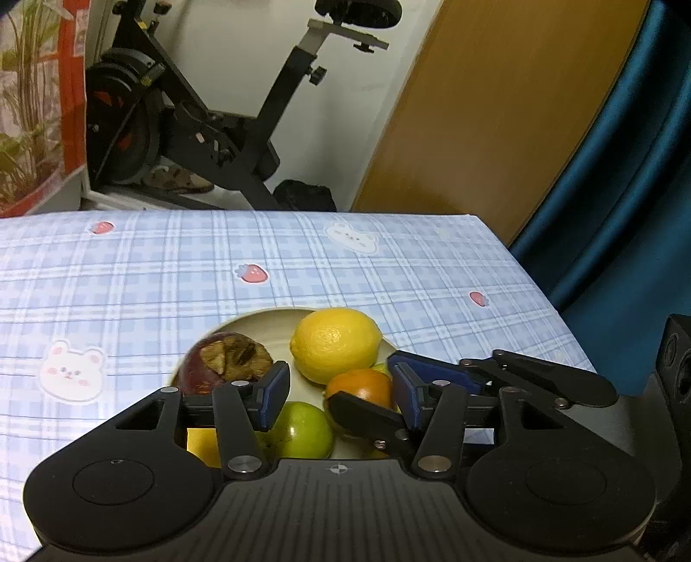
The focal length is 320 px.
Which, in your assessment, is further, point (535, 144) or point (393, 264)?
point (535, 144)

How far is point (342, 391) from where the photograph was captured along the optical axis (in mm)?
153

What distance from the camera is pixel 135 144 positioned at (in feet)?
2.66

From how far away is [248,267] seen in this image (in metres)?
0.29

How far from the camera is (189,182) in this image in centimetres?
107.2

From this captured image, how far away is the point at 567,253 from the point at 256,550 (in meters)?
0.65

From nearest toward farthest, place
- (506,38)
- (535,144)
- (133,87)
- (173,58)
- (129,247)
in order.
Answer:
(129,247)
(506,38)
(535,144)
(133,87)
(173,58)

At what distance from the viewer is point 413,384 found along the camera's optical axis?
11.4 centimetres

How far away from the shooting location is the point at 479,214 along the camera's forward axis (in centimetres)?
54.2

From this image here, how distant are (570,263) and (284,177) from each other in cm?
103.3

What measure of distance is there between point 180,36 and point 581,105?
1228mm

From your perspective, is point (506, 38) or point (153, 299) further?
point (506, 38)

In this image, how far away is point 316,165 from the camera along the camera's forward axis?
1.15m

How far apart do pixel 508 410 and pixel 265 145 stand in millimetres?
912

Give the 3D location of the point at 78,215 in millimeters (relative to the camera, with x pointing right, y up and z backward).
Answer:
(-299, 85, -271)

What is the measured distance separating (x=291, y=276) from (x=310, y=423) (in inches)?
6.45

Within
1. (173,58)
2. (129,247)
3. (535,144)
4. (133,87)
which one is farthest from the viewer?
(173,58)

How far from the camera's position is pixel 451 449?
2.51 inches

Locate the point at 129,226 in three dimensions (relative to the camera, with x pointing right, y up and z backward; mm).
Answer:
(-220, 67, -282)

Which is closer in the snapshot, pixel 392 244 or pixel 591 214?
pixel 392 244

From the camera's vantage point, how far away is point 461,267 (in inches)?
15.96

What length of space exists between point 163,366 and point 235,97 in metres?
1.10

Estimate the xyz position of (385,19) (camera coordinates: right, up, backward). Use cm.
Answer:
(10.2, 60.9, -52.9)
